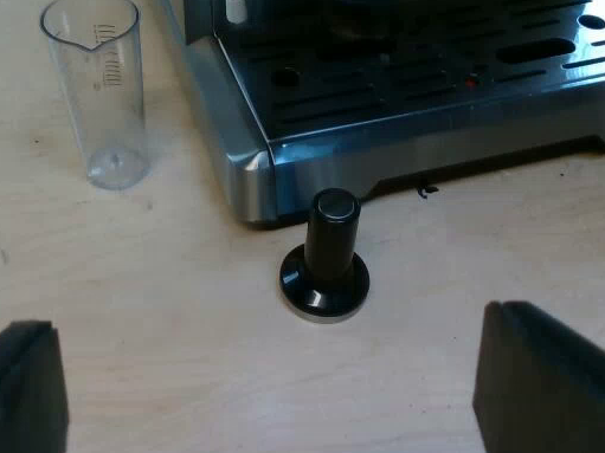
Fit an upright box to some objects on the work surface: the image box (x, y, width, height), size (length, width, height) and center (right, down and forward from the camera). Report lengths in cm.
black coffee tamper: [279, 189, 90, 134], [4.7, 3.6, 7.0], [1.3, 1.6, 37.4] cm

